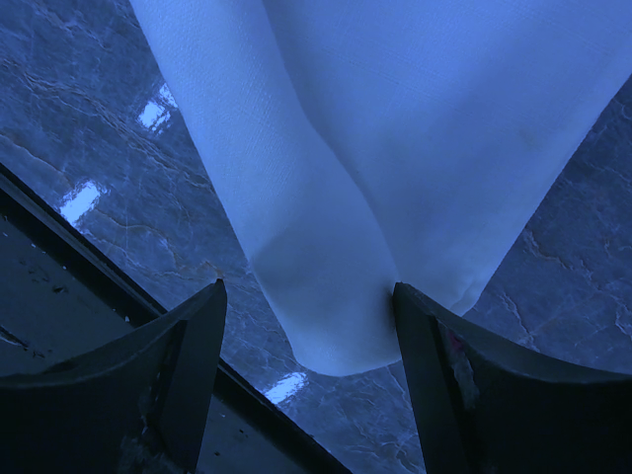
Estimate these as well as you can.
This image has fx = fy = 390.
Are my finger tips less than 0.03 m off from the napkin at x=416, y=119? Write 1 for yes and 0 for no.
0
